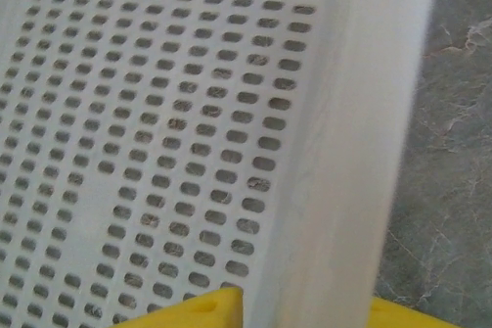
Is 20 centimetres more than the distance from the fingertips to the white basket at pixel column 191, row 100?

yes

